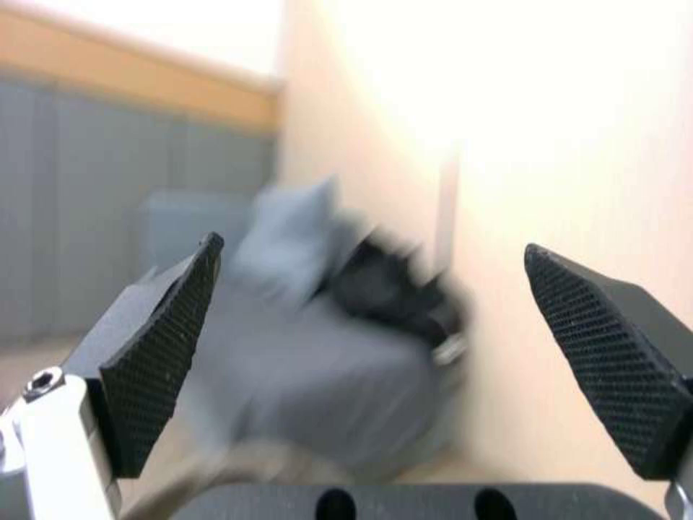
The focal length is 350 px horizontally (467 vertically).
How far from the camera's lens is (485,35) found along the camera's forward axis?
3.641 feet

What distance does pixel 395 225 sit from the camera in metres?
1.400

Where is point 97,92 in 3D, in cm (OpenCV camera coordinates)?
(-106.7, -54.0, 149.3)

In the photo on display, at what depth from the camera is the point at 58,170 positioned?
144.5 cm

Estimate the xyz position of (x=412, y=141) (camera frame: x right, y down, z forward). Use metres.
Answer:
(0.243, -0.341, 1.338)

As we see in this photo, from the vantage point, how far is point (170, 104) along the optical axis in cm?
168.1

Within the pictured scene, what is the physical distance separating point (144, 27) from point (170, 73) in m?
0.169

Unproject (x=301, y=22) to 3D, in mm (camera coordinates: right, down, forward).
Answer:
(-262, -1004, 1968)

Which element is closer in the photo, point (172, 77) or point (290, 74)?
point (172, 77)

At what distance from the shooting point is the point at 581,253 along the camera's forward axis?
90.8 cm

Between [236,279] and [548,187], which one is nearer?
[548,187]

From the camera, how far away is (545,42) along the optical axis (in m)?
0.972

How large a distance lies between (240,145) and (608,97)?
1.631m

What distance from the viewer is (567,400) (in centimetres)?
92.8

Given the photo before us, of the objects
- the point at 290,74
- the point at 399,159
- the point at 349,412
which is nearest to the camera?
the point at 349,412

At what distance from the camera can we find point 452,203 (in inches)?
47.28

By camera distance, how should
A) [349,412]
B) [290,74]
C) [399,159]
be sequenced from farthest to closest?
[290,74] → [399,159] → [349,412]

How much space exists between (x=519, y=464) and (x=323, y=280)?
2.693 feet

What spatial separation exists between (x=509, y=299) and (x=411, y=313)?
29.3 centimetres

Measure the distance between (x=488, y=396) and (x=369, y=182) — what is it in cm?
78.5

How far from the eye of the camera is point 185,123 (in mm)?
1730

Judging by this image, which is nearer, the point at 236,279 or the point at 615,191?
the point at 615,191

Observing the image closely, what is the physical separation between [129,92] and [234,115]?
0.493 meters
